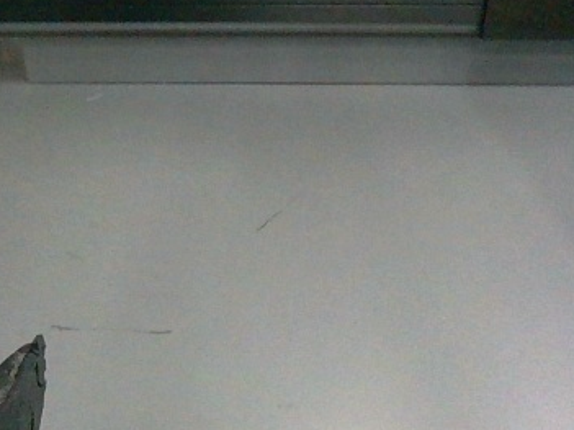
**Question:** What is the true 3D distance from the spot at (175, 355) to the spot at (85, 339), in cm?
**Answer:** Around 13.7 cm, point to point.

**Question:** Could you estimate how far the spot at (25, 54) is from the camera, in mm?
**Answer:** Estimated at 1764 mm.

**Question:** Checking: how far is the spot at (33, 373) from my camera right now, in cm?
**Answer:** The camera is 9.2 cm from the spot at (33, 373).

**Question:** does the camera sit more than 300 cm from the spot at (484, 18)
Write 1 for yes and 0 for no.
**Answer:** 0

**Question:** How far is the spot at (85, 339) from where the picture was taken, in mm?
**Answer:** Looks like 927 mm.

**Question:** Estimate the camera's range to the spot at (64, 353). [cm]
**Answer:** About 90.3 cm.

